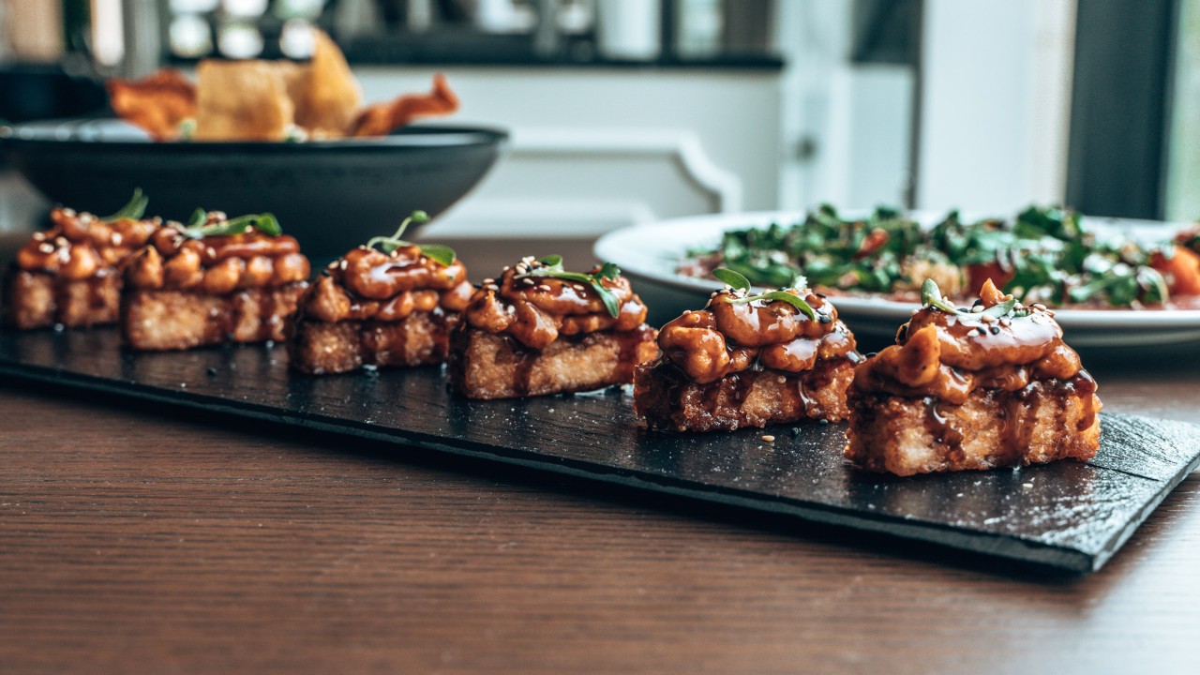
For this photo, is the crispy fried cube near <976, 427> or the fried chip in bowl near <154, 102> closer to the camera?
the crispy fried cube
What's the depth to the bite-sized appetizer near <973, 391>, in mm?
436 millimetres
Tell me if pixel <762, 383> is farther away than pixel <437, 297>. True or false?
false
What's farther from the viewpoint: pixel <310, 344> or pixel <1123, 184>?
pixel <1123, 184>
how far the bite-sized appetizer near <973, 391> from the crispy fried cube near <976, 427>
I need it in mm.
9 millimetres
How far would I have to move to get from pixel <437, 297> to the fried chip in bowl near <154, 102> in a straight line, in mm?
300 millimetres
